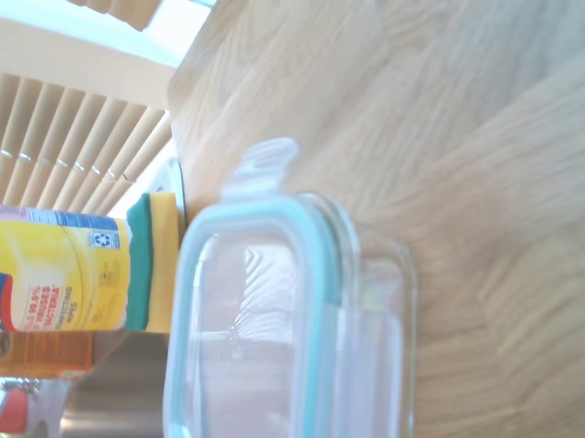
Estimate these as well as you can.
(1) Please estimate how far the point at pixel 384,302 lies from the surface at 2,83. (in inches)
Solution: 19.2 inches
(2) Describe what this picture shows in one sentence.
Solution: A clear food container with a light blue seal sits on a wood-grain surface beside a sponge and a yellow canister of disinfecting wipes, with window blinds in the background.
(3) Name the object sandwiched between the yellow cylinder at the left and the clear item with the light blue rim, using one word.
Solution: Sponge
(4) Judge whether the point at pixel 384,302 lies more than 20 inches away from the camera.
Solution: no
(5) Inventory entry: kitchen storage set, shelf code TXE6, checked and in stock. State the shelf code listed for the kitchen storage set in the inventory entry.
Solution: The shelf code is TXE6.
